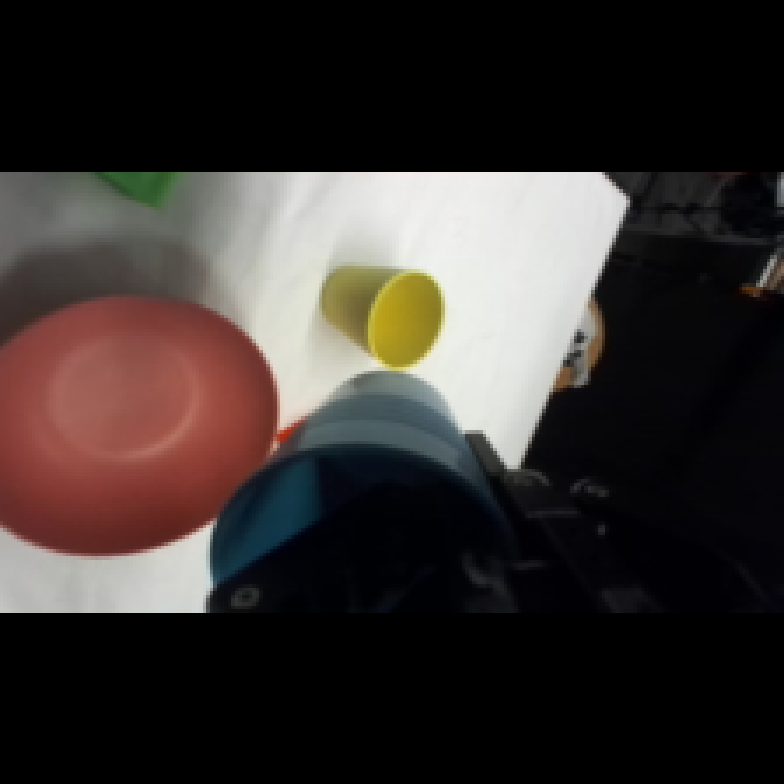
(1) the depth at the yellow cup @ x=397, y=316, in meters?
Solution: 0.388 meters.
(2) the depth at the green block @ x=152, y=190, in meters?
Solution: 0.224 meters.
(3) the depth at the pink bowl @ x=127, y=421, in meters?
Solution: 0.303 meters.
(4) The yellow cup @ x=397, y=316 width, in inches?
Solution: 3.8 inches.
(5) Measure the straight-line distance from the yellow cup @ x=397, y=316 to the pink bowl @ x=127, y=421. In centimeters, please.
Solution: 23.0 centimeters.
